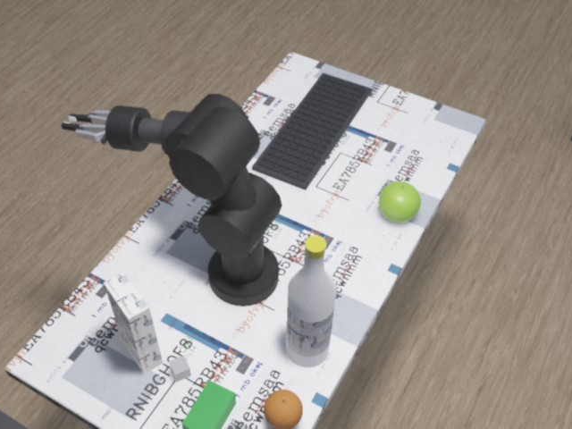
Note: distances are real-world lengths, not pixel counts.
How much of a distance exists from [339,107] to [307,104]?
7.5 cm

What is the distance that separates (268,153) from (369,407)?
929 mm

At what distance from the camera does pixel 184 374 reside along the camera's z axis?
1.190 metres

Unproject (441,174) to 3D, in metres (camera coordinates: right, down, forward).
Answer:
(0.332, -0.085, 1.522)

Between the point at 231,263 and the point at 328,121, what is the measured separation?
1.635 ft

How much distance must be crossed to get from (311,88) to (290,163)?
0.254m

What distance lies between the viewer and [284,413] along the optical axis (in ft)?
3.637

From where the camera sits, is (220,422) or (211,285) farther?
(211,285)

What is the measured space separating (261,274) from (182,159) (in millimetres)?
322

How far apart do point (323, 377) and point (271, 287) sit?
19.0 centimetres

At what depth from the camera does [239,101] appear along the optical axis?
294.1 centimetres

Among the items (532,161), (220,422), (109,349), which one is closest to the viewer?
(220,422)

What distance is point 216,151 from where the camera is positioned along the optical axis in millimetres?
1054

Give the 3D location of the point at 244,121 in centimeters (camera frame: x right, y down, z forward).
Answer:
(-6.5, -14.4, 109.9)

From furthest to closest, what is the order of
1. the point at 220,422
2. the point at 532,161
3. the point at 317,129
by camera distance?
the point at 532,161 > the point at 317,129 > the point at 220,422

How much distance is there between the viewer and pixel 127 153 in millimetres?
2736

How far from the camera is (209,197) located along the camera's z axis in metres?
1.104

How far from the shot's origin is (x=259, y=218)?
45.73 inches

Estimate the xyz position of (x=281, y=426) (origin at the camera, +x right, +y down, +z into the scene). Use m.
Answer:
(-0.008, 0.336, 1.115)

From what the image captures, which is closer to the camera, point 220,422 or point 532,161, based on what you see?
point 220,422

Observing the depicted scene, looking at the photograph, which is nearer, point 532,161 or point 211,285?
point 211,285

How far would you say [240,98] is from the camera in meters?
2.952

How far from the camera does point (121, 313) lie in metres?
1.095
